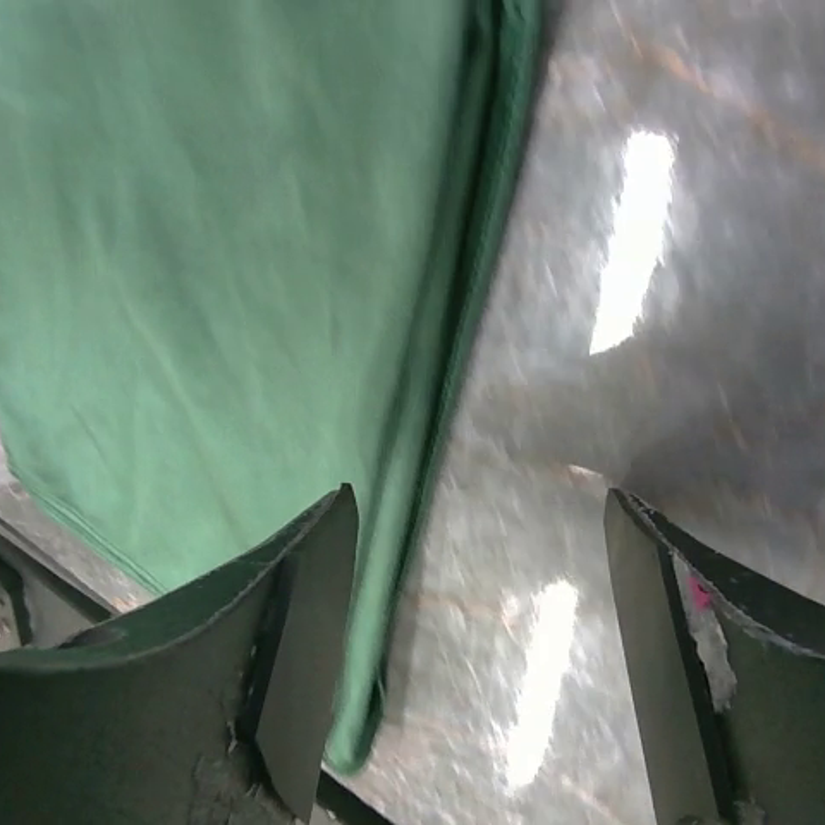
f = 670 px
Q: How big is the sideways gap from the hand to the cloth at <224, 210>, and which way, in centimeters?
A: left: 7.4 cm
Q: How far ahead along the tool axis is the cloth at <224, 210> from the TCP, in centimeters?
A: 8.9 cm
